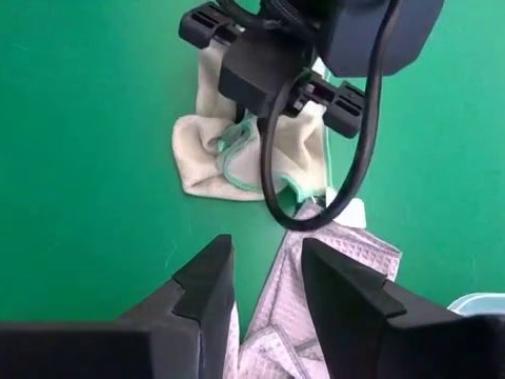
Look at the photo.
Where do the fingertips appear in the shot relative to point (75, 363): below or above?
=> In the shot, the fingertips are above point (75, 363).
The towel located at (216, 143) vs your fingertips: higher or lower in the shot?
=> In the shot, the towel located at (216, 143) appears higher than the fingertips.
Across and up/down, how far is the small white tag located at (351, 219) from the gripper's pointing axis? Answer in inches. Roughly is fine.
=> It's 4 inches right and 4 inches down in the gripper's frame.
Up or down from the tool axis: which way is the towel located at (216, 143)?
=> In gripper coordinates, the vertical direction toward the towel located at (216, 143) is down.
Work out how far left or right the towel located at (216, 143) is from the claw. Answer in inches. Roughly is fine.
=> 1 inch left.
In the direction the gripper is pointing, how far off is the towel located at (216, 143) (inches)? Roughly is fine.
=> About 10 inches.
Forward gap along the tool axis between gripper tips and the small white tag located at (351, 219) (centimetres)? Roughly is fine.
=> About 22 centimetres.
